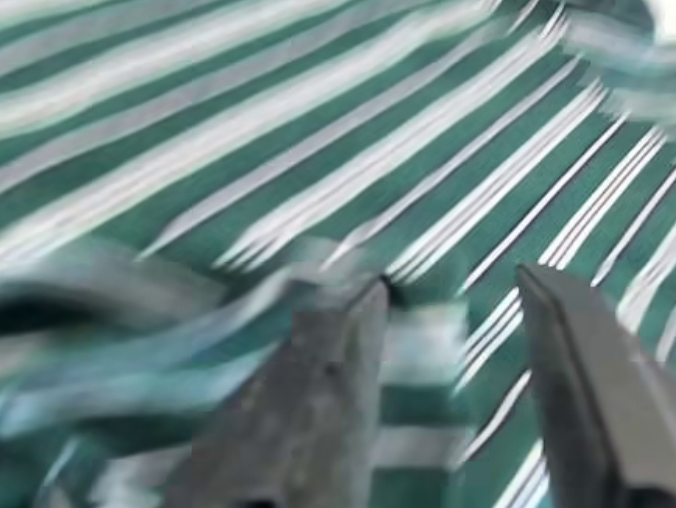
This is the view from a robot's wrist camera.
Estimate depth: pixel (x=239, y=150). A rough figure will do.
Its depth is about 18 cm.
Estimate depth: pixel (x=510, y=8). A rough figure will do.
Its depth is about 27 cm.
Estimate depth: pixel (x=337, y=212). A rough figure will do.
Its depth is about 18 cm.
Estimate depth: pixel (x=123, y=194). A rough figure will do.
Its depth is about 16 cm.
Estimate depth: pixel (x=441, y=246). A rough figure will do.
Its depth is about 18 cm.
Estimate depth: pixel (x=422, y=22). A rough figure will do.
Its depth is about 25 cm.
